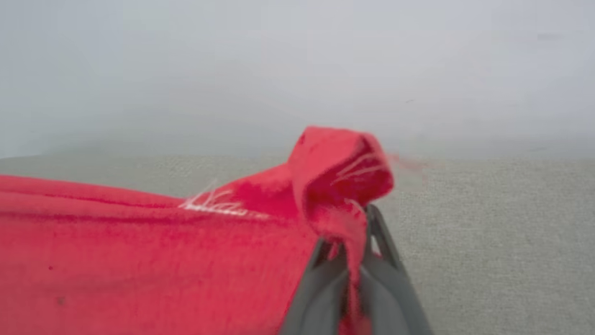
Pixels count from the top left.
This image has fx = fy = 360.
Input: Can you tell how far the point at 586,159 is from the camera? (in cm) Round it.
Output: I'd say 35 cm.
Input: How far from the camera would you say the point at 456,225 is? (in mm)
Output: Maybe 303 mm.
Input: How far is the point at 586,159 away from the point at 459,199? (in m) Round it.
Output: Around 0.17 m.
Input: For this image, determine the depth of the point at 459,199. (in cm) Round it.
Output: Around 33 cm.
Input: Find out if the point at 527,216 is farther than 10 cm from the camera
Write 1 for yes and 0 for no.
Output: 1
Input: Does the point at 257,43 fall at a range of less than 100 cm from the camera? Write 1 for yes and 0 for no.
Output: 1
